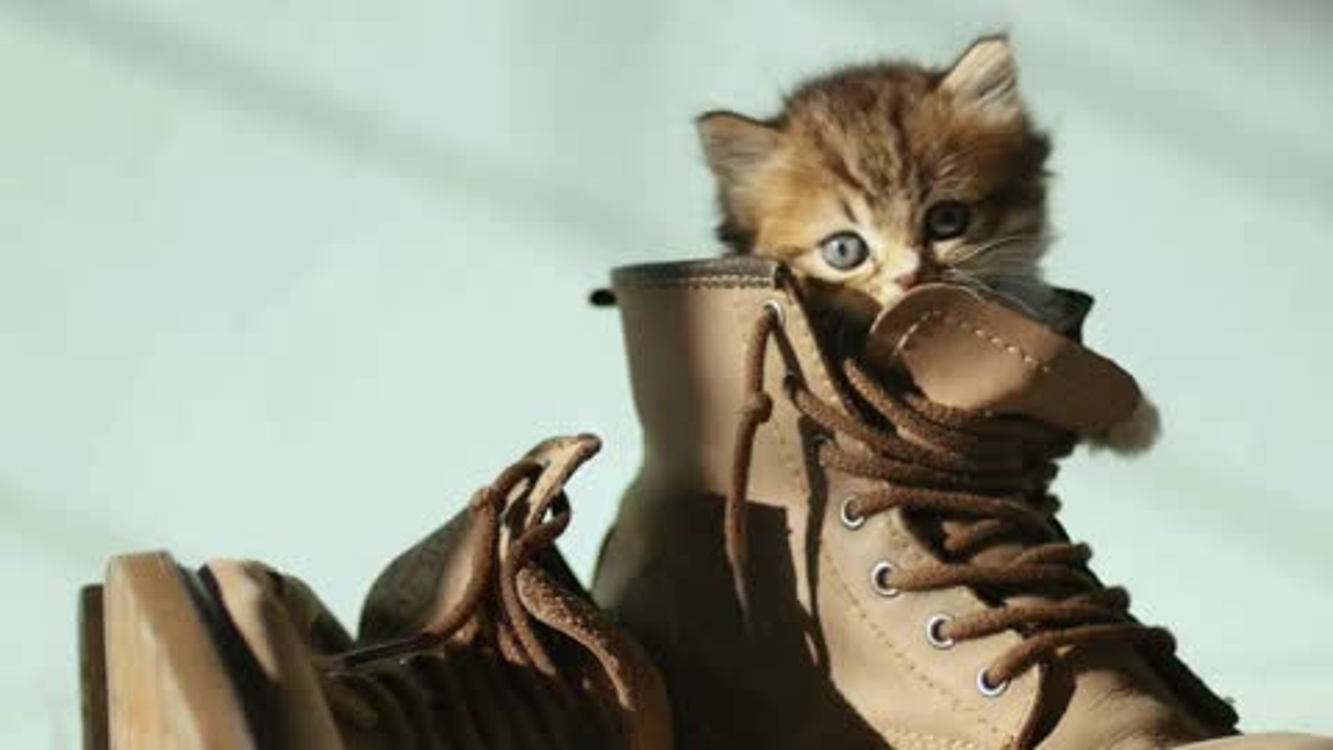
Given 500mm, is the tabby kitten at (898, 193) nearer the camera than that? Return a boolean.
False

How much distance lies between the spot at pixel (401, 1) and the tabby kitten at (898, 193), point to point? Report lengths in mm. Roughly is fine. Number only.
321

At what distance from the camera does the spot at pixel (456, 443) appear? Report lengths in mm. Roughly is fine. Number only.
1051

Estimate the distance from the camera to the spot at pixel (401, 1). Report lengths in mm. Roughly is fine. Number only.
1042

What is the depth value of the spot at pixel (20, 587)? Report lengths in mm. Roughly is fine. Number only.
991

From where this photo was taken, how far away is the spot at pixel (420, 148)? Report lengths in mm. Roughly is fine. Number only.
1049

